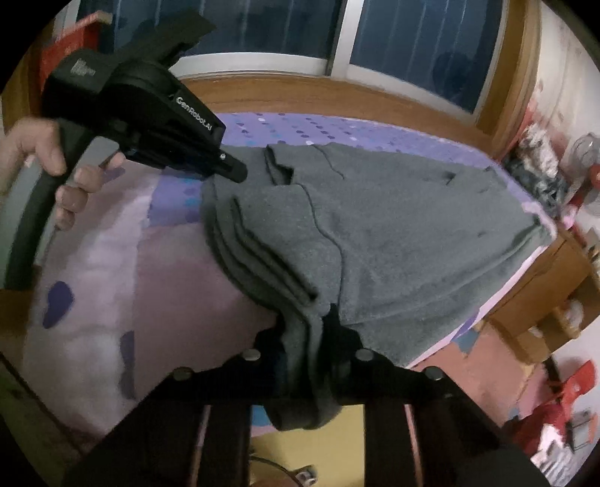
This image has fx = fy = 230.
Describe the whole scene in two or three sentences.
A black gripper at the bottom of the view pinches the edge of a folded grey piece of fabric lying on a pink and purple patterned cover. On the left, a hand holds another black handheld gripper near the fabric's other corner. Behind is a wood-framed window, and on the right are a wooden piece of furniture, a fan and assorted clutter.
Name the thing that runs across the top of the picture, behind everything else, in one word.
Window
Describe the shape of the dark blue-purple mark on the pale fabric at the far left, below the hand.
Roughly heart-shaped
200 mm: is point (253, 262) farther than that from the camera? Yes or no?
No.
